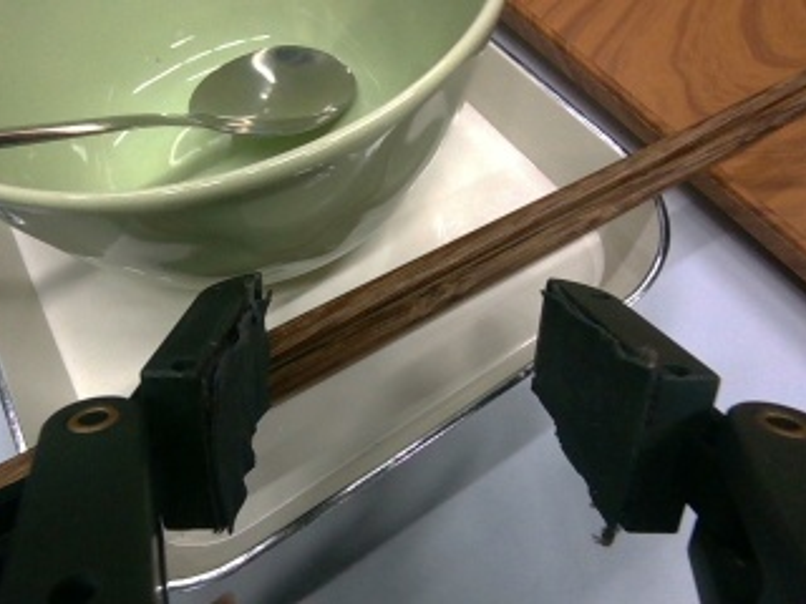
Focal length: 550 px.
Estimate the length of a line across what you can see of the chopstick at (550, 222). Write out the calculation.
Real span ≈ 1.1 cm
Endpoints: (539, 200), (562, 244)
Apparent span = √((562 - 539)² + (244 - 200)²) = 50 px
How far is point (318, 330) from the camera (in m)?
0.103
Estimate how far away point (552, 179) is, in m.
0.148
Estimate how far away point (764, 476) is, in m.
0.054
